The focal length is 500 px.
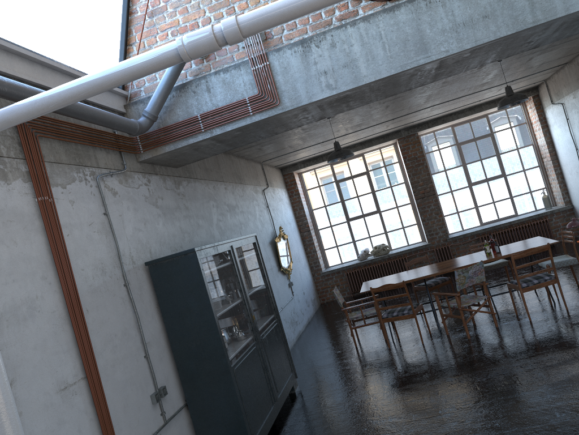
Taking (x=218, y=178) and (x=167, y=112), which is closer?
(x=167, y=112)

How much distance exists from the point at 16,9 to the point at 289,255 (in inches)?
319

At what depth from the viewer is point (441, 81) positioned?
28.2 feet

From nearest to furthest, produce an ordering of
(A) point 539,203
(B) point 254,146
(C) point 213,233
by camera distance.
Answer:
(C) point 213,233, (B) point 254,146, (A) point 539,203

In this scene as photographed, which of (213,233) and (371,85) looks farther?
(213,233)

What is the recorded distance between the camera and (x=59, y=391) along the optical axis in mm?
3549

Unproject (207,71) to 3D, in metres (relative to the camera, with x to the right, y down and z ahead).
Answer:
(-0.91, -1.63, 5.61)

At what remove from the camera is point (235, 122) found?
5461 mm

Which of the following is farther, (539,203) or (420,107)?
(539,203)

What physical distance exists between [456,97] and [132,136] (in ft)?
24.2

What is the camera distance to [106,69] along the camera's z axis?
227 cm

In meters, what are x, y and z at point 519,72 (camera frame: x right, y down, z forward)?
(4.51, -2.84, 9.83)

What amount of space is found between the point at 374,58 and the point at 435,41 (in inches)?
24.5

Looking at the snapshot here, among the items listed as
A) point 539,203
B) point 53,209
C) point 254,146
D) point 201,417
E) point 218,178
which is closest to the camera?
point 53,209

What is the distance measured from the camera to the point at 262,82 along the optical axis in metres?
5.39

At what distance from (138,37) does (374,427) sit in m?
5.00

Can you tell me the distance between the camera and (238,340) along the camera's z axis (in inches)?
219

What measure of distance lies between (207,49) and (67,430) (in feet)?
9.36

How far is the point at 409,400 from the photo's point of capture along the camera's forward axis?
560 centimetres

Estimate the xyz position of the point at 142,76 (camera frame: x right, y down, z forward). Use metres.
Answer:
(-0.67, -0.64, 2.28)

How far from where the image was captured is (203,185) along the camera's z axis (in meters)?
7.56

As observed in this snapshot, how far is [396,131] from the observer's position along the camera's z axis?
519 inches

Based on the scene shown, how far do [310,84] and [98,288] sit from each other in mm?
2912
